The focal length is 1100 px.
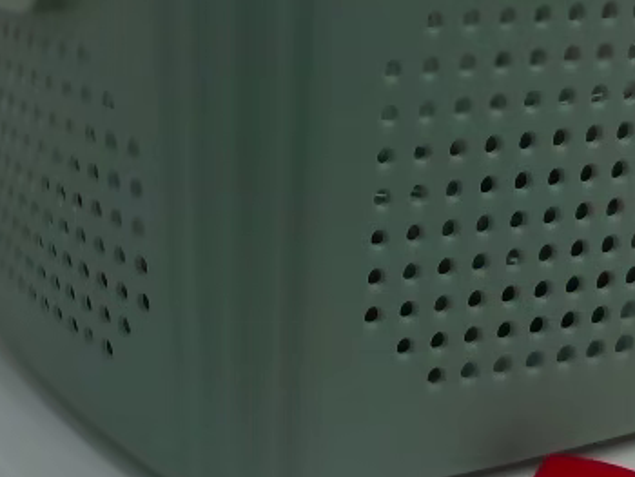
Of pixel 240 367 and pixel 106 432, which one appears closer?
pixel 240 367

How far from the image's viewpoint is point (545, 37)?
0.279 metres

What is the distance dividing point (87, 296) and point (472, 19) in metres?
0.130

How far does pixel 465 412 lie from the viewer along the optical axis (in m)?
0.305

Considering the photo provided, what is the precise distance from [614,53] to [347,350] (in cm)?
10.0

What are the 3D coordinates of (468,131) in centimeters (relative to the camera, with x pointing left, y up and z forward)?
(-3.7, 2.6, 27.7)

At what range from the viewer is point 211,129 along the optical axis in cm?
25.5

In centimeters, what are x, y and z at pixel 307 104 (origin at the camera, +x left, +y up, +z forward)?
(0.2, 3.1, 25.3)

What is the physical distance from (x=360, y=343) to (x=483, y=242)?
41 millimetres

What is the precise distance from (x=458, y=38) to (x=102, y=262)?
11.2 centimetres

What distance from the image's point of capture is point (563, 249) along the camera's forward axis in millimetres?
303

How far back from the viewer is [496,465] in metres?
0.318

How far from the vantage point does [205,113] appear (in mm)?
255

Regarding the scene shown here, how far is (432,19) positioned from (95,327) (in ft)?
0.421

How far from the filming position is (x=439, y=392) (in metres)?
0.299

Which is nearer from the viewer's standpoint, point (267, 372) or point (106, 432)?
point (267, 372)

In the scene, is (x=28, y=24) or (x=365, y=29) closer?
(x=365, y=29)

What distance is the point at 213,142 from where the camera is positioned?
0.256 m

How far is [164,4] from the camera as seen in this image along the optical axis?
252 mm

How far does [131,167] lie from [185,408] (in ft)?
0.212

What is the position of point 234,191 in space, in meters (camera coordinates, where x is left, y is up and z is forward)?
(0.019, 0.011, 0.259)
